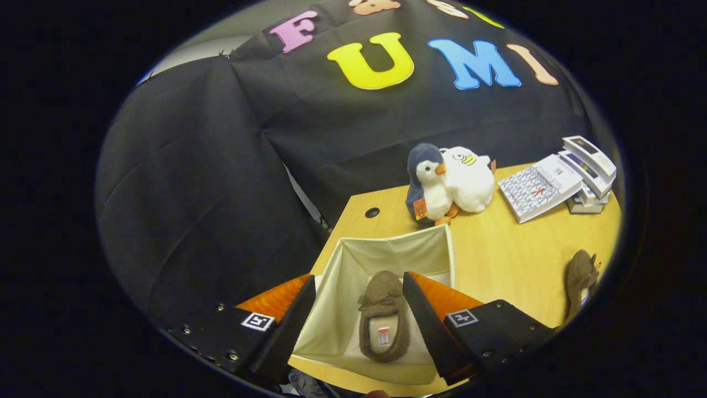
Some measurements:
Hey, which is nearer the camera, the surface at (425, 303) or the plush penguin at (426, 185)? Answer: surface at (425, 303)
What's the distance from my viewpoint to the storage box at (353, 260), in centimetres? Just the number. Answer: 33.1
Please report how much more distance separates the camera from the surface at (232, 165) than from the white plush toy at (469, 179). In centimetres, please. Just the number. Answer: 23.5
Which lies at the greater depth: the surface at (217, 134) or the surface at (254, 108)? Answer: surface at (254, 108)
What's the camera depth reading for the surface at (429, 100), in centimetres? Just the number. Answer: 54.9
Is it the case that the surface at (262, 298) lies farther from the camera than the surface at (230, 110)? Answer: no
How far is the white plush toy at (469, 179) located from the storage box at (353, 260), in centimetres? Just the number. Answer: 33.9
